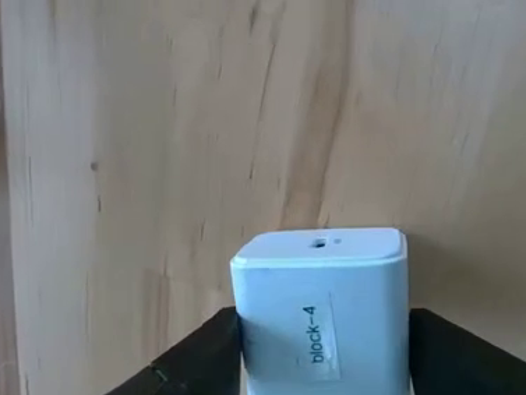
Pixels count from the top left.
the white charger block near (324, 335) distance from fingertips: 1.7cm
